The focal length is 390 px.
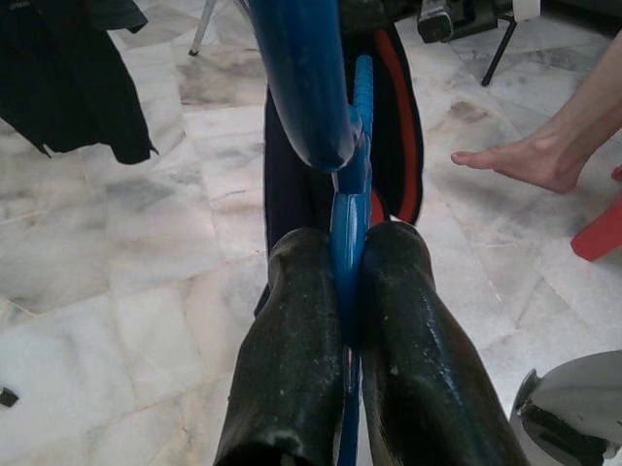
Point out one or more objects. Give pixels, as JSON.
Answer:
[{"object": "blue plastic hanger", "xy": [300, 78]}]

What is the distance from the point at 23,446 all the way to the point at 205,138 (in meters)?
0.805

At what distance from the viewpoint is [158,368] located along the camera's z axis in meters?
0.797

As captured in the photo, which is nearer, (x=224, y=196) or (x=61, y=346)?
(x=61, y=346)

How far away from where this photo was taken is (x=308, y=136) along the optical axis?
0.214 ft

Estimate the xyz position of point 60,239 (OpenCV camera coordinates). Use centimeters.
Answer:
(-62.0, 0.6, 95.7)

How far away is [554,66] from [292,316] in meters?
1.543

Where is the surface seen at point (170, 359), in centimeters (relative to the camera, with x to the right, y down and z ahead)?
(-29.3, 25.3, 80.6)

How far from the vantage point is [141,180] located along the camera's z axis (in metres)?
1.046

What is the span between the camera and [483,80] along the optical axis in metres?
1.226

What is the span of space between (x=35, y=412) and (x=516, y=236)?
43.08 inches

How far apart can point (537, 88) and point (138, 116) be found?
3.774 feet

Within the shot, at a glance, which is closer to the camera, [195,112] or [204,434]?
[204,434]

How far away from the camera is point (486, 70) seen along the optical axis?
4.110ft

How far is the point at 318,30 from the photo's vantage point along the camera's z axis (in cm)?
6.4

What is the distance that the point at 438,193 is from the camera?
3.296 feet

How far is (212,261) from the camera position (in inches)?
36.02
